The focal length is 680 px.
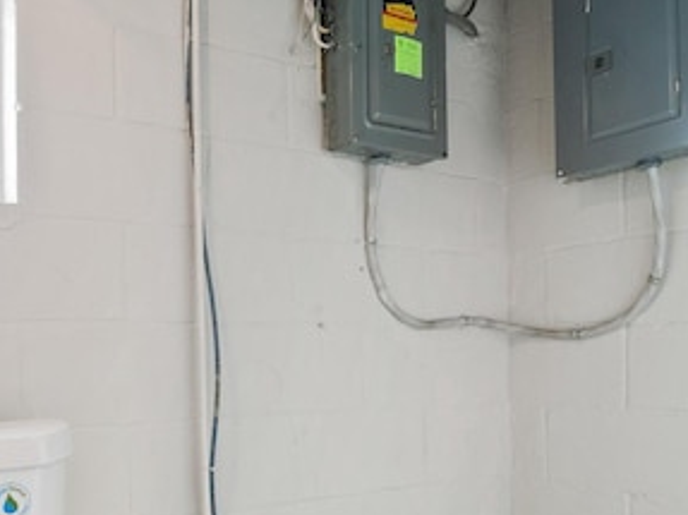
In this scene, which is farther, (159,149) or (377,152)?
(377,152)

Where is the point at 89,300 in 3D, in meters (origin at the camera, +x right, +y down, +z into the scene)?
(-0.49, 0.08, 1.26)

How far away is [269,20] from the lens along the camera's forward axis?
1.62 metres

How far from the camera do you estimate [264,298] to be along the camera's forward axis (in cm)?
151

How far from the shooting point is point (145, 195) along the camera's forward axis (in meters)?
1.36

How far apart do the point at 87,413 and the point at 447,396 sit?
0.98 meters

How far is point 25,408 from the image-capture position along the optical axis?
1.14 meters

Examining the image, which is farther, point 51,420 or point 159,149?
point 159,149

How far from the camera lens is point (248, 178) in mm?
1525

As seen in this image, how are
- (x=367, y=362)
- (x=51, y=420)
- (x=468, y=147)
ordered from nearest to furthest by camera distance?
(x=51, y=420), (x=367, y=362), (x=468, y=147)

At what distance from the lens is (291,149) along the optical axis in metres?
1.61

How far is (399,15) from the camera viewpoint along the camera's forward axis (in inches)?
67.9

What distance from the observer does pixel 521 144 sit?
2061 mm

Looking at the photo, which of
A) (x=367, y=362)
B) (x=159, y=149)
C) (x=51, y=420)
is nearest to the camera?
(x=51, y=420)

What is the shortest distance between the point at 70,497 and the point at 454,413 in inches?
41.2

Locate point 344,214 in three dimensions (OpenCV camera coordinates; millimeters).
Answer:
(-12, -96, 1689)

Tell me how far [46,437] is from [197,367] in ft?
1.42

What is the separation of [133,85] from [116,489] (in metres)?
0.82

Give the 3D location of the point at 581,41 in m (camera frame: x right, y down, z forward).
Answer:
(0.52, -0.48, 1.83)

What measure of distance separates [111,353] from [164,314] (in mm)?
139

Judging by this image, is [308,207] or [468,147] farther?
[468,147]

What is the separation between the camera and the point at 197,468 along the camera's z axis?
4.42 ft

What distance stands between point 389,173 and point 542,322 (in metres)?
0.58
